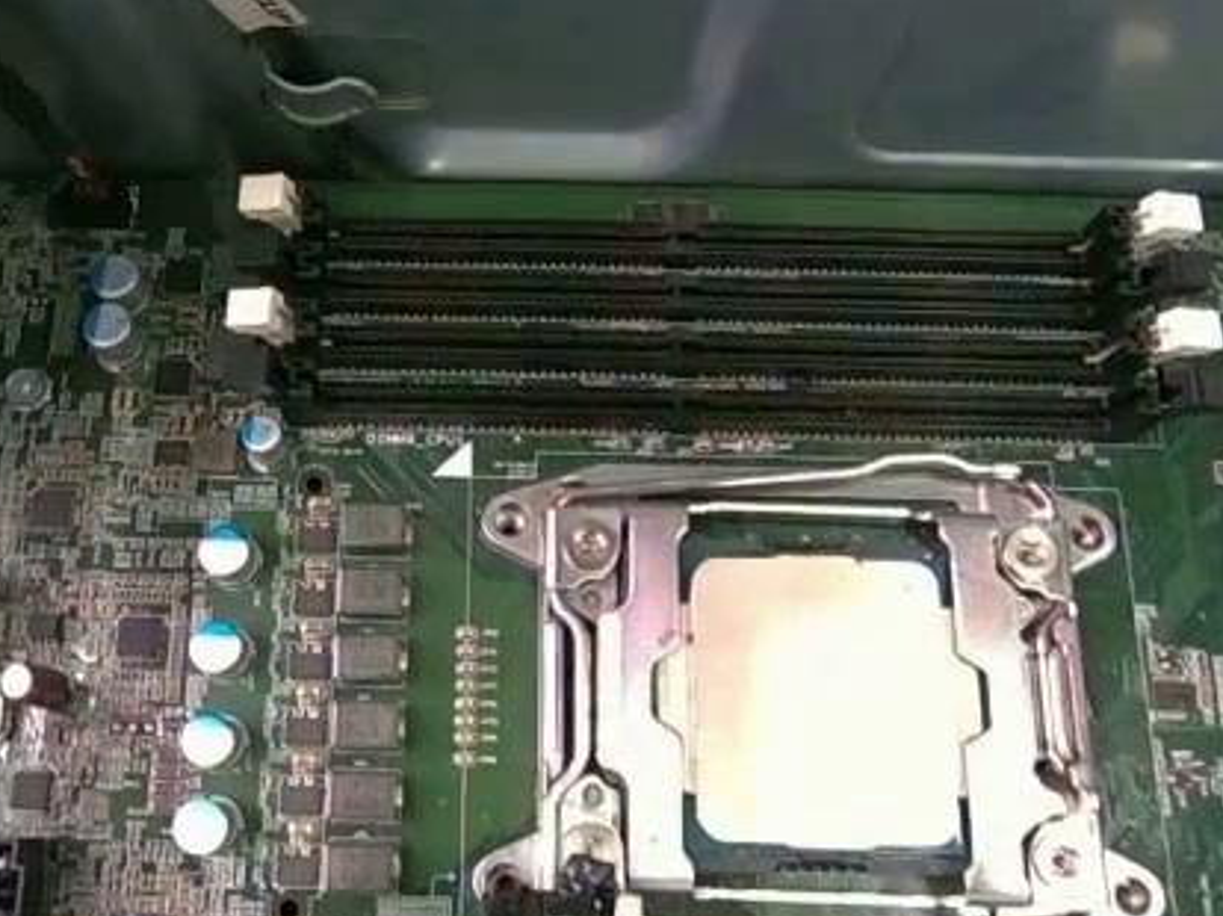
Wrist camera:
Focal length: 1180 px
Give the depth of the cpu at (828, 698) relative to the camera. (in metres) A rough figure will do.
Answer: 0.18 metres
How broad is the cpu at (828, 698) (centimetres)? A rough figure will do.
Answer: 5 centimetres
